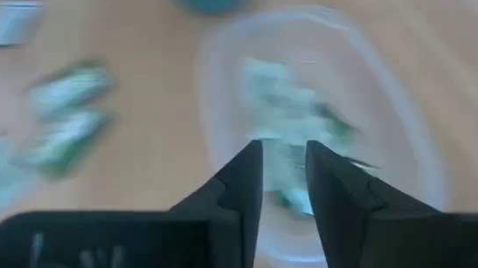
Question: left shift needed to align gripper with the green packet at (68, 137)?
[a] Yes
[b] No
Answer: [a]

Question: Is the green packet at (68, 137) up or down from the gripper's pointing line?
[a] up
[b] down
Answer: [b]

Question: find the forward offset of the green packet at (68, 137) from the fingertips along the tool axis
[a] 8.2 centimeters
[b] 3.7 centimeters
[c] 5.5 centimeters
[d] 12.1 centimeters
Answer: [a]

